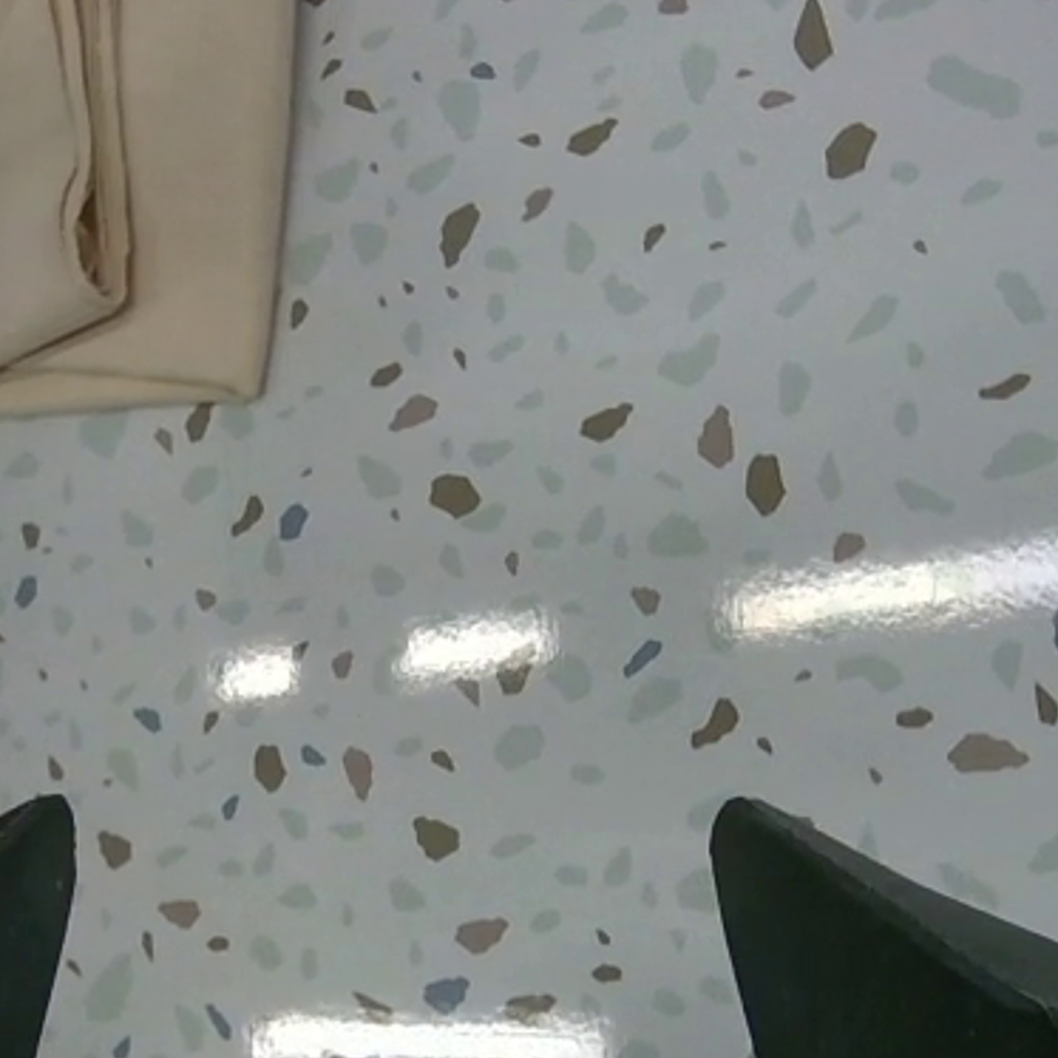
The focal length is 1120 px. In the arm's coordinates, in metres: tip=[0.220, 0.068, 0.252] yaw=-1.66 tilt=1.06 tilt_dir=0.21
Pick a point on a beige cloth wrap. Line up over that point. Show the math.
Beige cloth wrap: at (75, 148)
Spot straight below the gripper: (743, 815)
Offset right in the image ≈ -0.257 m
Offset up in the image ≈ 0.279 m
Image right, in the arm's axes = (cos(yaw), sin(yaw)) = (cos(-1.66), sin(-1.66)) = (-0.089, -0.996)
Image up, in the arm's axes = (-sin(yaw), cos(yaw)) = (0.996, -0.089)
Move = offset right * image right + offset up * image up = -0.257 * (-0.089, -0.996) + 0.279 * (0.996, -0.089) = (0.301, 0.231) m
Goal = tip + move = (0.220, 0.068) + (0.301, 0.231) = (0.521, 0.299) m
Distance to move = sqrt(0.301^2 + 0.231^2) = 0.379 m
Lined up to begin with (within 0.02 m)? 0.379 >= 0.02, so no
